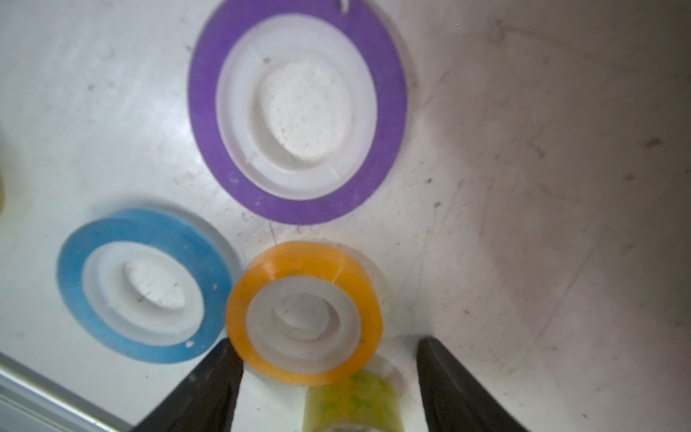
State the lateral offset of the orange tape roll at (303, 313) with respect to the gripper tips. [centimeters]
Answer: 1.3cm to the left
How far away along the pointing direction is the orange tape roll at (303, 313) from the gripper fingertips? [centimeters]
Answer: 0.6cm
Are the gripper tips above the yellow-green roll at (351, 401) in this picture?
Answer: yes
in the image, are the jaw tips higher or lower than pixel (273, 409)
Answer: higher
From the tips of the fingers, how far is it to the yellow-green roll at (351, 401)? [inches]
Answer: 0.6in
